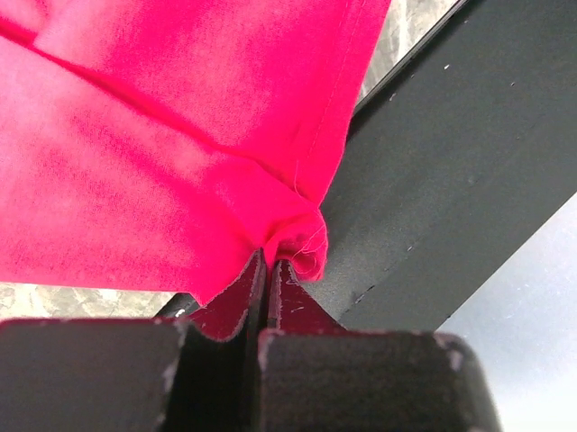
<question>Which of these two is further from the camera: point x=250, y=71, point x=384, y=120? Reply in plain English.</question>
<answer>Of the two, point x=250, y=71 and point x=384, y=120, the farther is point x=384, y=120.</answer>
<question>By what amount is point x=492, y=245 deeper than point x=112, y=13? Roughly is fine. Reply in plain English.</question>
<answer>Relative to point x=112, y=13, point x=492, y=245 is further back by 7 cm.</answer>
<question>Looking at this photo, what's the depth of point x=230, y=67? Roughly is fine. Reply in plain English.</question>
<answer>Point x=230, y=67 lies at roughly 13 cm from the camera.</answer>
